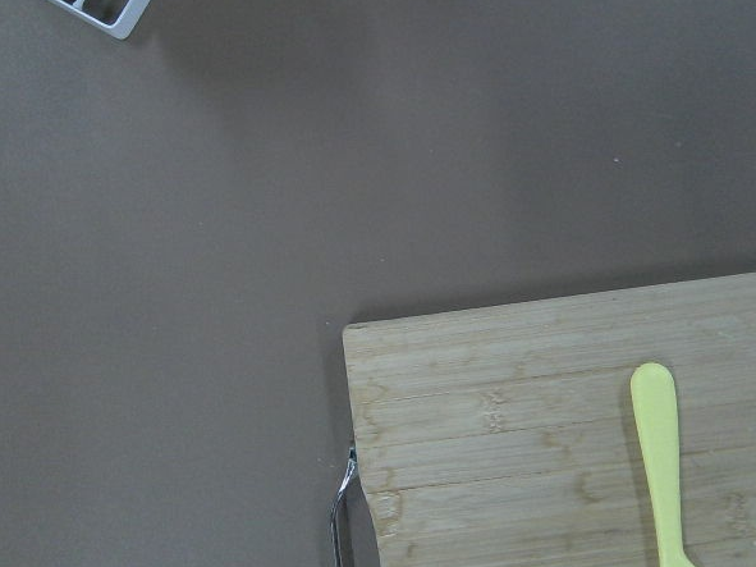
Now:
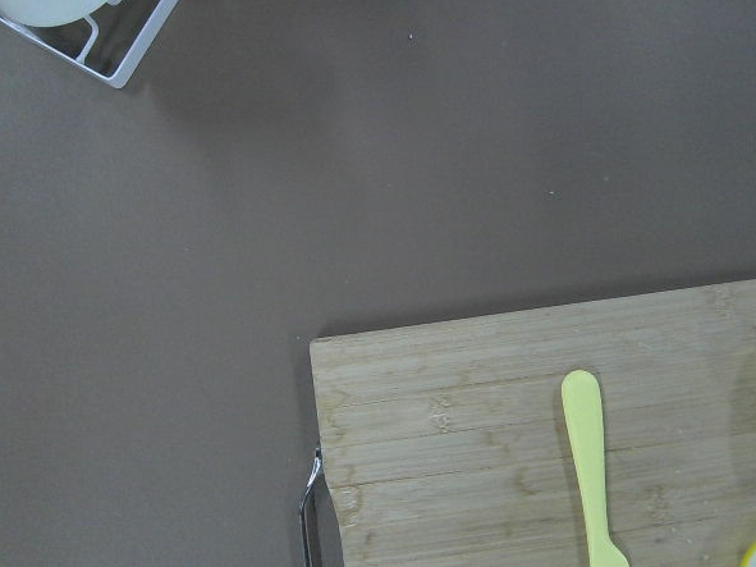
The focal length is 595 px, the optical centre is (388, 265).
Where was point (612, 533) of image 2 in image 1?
[686, 546]
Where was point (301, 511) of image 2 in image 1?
[332, 518]
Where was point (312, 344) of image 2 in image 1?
[345, 331]
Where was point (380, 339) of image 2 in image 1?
[423, 326]
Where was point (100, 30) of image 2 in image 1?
out of view
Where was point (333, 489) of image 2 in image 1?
[369, 495]
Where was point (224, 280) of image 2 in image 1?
[244, 258]
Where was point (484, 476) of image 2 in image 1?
[541, 482]
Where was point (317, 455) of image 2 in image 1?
[352, 455]
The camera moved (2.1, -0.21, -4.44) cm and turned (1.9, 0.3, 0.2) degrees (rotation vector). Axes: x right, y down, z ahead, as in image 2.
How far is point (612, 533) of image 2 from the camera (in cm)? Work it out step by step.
Match in image 1: (686, 546)
Lens distortion: small
Without the rotation = (686, 546) rotated by (-1.9, -0.3, -0.2) degrees = (688, 569)
Disparity in x = 688 - 612 = 76 px
Pixels from centre = 688 - 388 = 300 px
Depth = (focal length × move right - pixels from centre × move ahead) / disparity = (595 × 2.1 - 300 × (-4.44)) / 76 = (1249.5 - (-1332)) / 76 = 2581.5 / 76 = 34.0 cm
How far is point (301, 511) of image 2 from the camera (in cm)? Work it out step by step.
Match in image 1: (332, 518)
Lens distortion: small
Without the rotation = (332, 518) rotated by (-1.9, -0.3, -0.2) degrees = (329, 542)
Disparity in y = 542 - 511 = 31 px
Pixels from centre = 542 - 265 = 277 px
Depth = (focal length × move down - pixels from centre × move ahead) / disparity = (595 × (-0.21) - 277 × (-4.44)) / 31 = (-124.95 - (-1229.88)) / 31 = 1104.93 / 31 = 35.6 cm
